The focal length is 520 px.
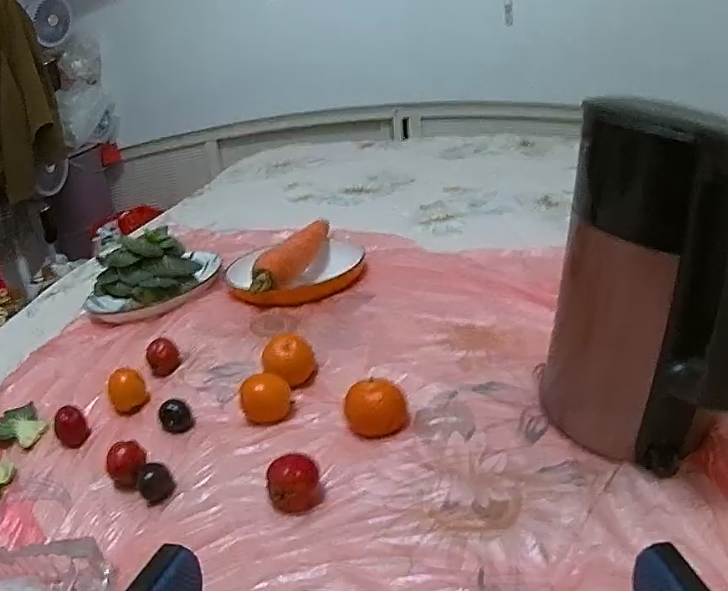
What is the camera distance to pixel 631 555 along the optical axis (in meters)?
0.23

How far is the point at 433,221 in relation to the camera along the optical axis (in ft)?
2.55

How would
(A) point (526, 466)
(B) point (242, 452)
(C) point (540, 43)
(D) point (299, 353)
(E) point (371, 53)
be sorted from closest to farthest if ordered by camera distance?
1. (A) point (526, 466)
2. (B) point (242, 452)
3. (D) point (299, 353)
4. (C) point (540, 43)
5. (E) point (371, 53)

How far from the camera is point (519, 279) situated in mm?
539

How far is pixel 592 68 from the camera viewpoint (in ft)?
5.72

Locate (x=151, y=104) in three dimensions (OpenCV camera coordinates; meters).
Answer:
(-0.956, -0.890, 2.078)

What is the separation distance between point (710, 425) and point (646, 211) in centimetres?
18.0

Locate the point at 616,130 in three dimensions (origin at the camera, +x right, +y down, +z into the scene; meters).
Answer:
(0.139, -0.101, 0.260)

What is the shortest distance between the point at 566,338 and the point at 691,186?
0.15 meters

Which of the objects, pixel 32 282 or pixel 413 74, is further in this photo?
pixel 413 74

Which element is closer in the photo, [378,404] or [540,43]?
[378,404]

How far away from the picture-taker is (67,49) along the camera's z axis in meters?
1.84

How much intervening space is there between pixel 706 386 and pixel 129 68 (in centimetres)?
243.9

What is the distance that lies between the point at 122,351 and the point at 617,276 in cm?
45.5

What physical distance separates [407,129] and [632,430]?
187.5cm

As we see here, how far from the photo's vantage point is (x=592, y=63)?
1735 millimetres

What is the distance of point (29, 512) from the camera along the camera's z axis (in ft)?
1.00

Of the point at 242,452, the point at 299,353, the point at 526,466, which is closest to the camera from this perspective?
the point at 526,466

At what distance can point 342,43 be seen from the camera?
1.90 meters

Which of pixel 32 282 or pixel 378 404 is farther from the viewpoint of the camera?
pixel 32 282

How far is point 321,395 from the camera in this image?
399 mm

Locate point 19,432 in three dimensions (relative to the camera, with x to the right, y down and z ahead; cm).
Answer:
(-31.5, 10.4, 37.9)

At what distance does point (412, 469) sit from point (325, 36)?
77.81 inches
